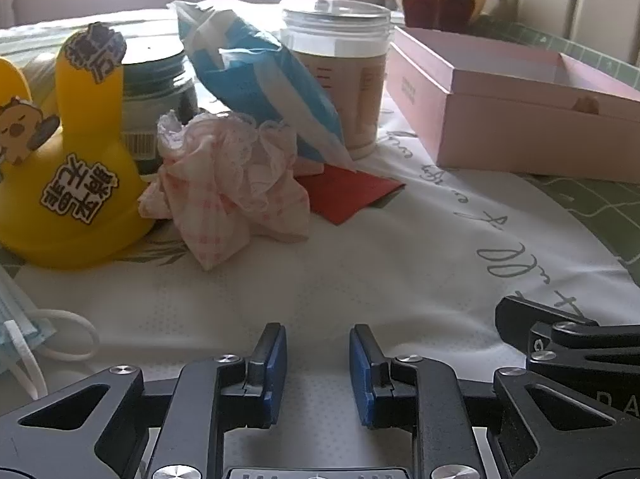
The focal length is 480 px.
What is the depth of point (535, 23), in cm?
86.1
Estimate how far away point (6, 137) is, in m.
0.16
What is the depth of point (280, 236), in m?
0.21
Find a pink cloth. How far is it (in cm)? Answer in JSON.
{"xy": [229, 181], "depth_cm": 19.2}
